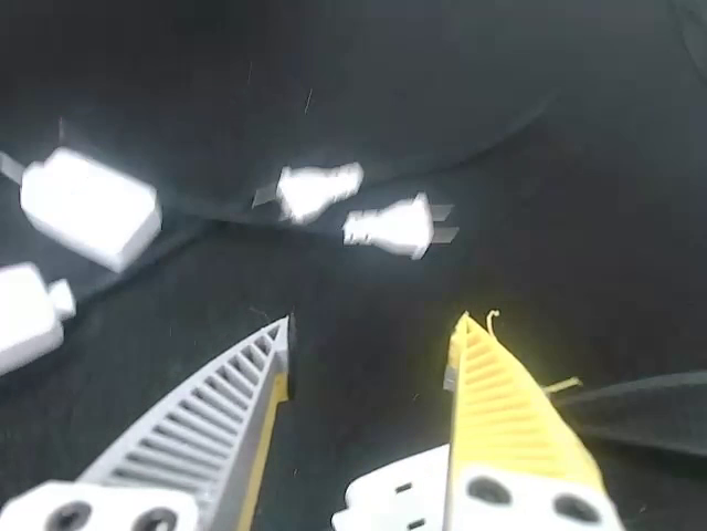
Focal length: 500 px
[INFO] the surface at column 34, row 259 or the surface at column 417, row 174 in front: the surface at column 34, row 259
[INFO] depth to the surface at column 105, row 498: 7 cm
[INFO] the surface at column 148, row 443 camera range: 8 cm
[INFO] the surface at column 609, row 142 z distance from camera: 30 cm
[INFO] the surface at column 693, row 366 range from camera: 23 cm
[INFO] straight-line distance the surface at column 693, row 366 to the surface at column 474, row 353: 19 cm
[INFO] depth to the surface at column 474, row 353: 10 cm
